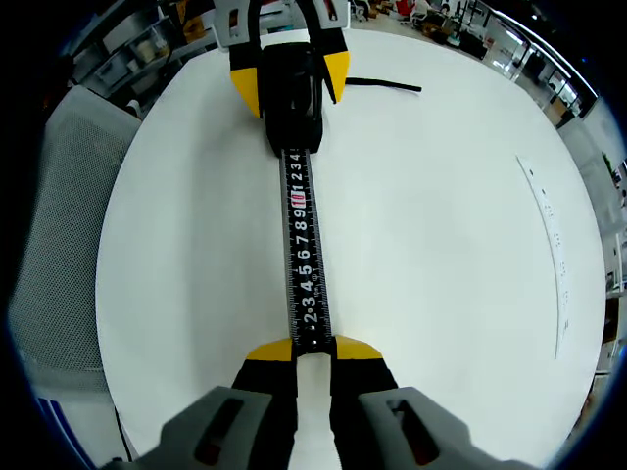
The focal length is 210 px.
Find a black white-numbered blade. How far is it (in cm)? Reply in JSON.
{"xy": [310, 322], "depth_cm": 11.2}
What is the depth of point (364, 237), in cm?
14.4
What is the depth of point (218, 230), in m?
0.150
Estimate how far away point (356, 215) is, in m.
0.149
